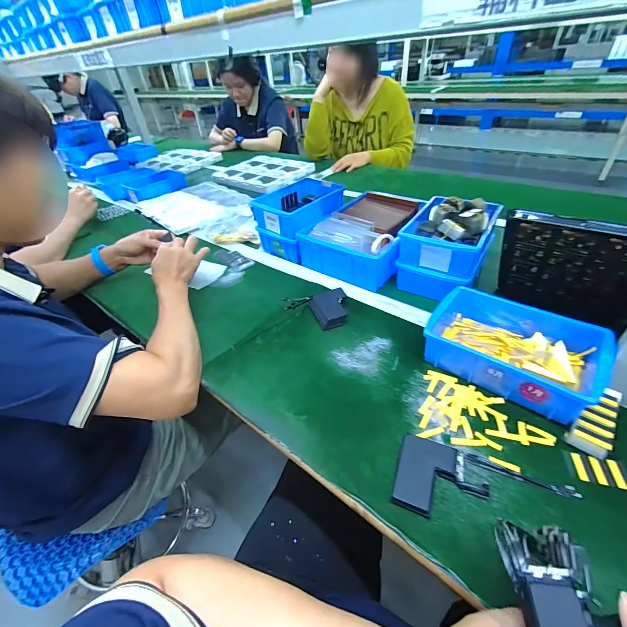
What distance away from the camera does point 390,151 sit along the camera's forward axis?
1321 millimetres

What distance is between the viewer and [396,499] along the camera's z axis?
12.55 inches

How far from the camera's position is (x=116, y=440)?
0.560m

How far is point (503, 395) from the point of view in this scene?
0.407 metres

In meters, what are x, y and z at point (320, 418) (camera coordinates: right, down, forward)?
(0.010, 0.139, 0.412)

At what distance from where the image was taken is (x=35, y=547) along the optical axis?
2.044 ft

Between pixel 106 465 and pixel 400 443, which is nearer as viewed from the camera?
pixel 400 443

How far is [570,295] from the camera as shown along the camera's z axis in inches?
20.90

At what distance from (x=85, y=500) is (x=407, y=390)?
572mm

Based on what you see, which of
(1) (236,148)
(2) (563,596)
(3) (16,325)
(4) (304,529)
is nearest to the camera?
(2) (563,596)

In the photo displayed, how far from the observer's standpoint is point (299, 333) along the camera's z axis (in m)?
0.538

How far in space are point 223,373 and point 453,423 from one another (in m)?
0.328

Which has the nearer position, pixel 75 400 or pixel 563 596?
pixel 563 596

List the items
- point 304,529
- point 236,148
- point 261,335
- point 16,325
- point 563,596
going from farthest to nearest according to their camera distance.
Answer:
point 236,148, point 261,335, point 304,529, point 16,325, point 563,596

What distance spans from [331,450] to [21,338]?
0.369m

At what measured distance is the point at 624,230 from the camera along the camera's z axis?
0.343m

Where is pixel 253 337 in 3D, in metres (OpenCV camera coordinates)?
(-0.104, 0.042, 0.541)

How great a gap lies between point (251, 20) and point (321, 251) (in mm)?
378

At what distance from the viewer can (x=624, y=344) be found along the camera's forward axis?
36.6cm

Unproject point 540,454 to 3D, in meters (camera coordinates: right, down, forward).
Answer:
(0.260, 0.162, 0.356)

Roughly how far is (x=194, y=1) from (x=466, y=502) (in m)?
0.924

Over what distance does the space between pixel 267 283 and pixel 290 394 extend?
30.2 centimetres
